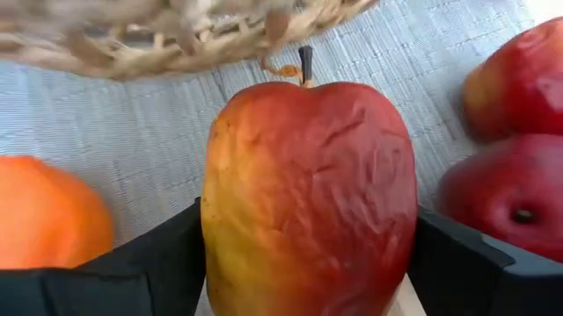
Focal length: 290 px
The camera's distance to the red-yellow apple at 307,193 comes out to 2.8 in.
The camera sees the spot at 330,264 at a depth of 2.8 in.
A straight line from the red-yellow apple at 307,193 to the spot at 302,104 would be 0.9 in long.
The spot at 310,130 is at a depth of 2.8 in.
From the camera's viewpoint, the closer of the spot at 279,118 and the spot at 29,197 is the spot at 279,118.
